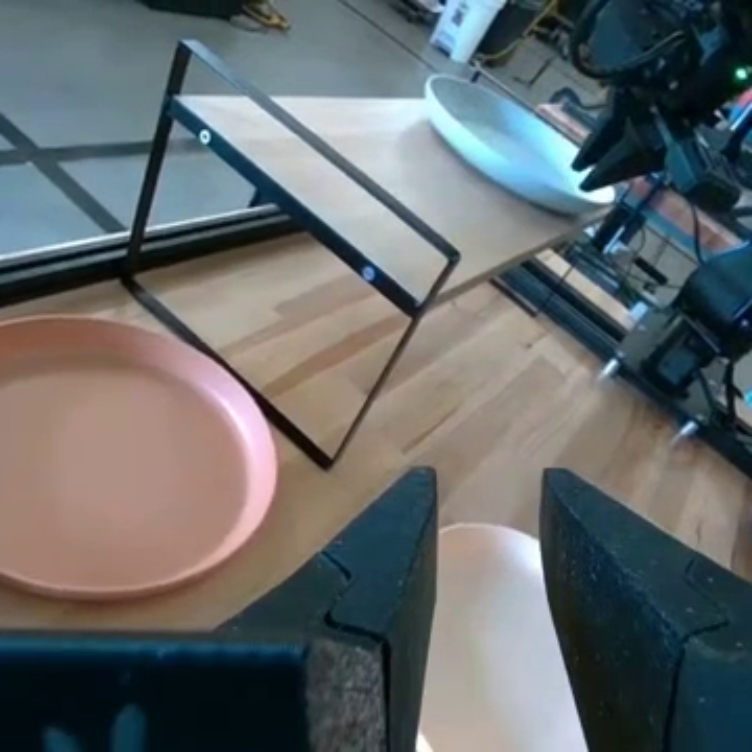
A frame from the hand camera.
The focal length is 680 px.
> How far away is the terracotta plate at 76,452 from the hand's fingertips? In centimetres, please. Round it. Return JSON.
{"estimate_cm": 33}
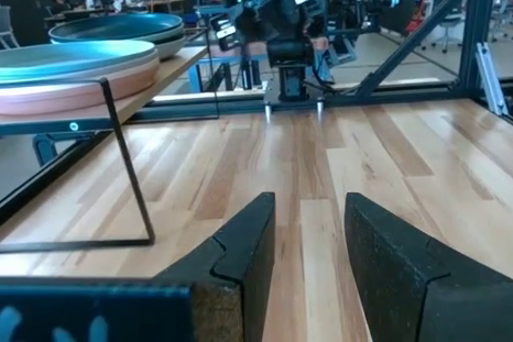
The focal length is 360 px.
> How far away is the pink plate at 72,97 from the hand's fingertips? In centimetres, please. Round it. Return JSON.
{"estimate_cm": 28}
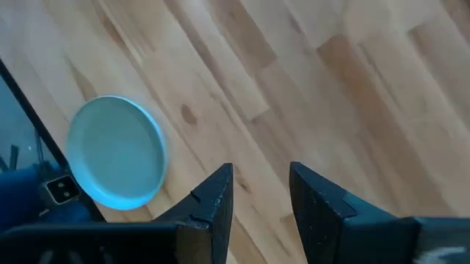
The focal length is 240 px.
> How far away is the sage plate at 116,152 from the hand's fingertips? In centimetres, please. Round it. Return JSON.
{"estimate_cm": 37}
